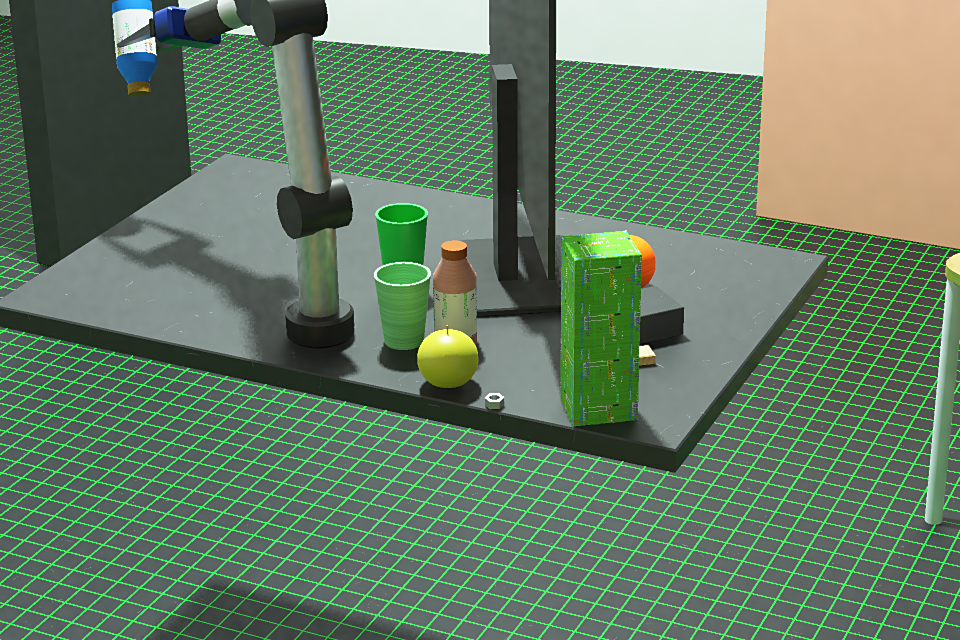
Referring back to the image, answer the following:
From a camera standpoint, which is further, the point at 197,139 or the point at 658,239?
the point at 197,139

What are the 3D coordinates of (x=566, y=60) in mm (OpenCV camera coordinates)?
(223, -670, 5575)

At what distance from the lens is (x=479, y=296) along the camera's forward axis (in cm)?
270.7

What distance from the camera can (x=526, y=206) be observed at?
2.626 m

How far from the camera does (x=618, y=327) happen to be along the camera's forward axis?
2.375 meters

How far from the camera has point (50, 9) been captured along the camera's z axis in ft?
13.885

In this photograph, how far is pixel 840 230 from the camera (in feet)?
14.987

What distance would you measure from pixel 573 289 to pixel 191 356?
20.78 inches

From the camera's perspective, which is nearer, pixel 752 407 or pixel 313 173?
pixel 313 173

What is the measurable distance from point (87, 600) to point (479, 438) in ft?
2.573

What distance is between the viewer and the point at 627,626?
10.624 feet

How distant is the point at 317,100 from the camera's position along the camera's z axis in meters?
2.513

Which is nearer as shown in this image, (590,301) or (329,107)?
(590,301)

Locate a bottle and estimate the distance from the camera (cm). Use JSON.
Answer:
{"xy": [137, 53], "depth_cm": 288.3}

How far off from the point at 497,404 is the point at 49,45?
82.39 inches

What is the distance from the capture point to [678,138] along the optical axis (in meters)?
5.064

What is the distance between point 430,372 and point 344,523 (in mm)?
1085

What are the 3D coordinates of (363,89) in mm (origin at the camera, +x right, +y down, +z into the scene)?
(-291, -575, 5391)

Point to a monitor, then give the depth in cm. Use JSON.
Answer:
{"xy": [521, 164], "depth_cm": 265.3}
